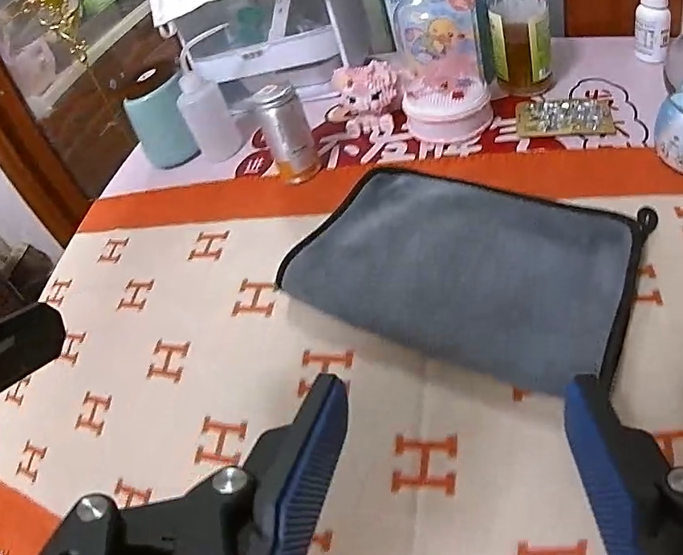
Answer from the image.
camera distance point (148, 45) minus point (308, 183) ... 13.7 inches
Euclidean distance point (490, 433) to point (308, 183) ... 14.3 inches
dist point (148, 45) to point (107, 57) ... 4.7 inches
